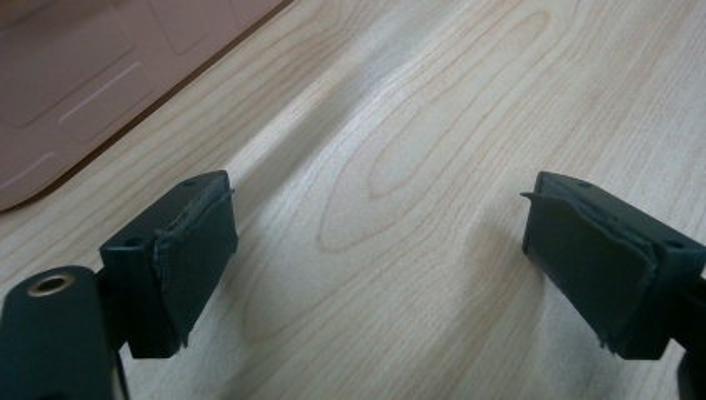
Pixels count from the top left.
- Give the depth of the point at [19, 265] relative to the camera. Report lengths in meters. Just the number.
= 0.098
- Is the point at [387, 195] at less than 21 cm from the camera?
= yes
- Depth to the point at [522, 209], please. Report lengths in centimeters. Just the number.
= 10.5
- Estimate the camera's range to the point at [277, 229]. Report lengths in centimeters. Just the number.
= 10.2
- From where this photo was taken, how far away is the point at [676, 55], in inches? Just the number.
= 5.1
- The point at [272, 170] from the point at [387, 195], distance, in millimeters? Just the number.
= 35
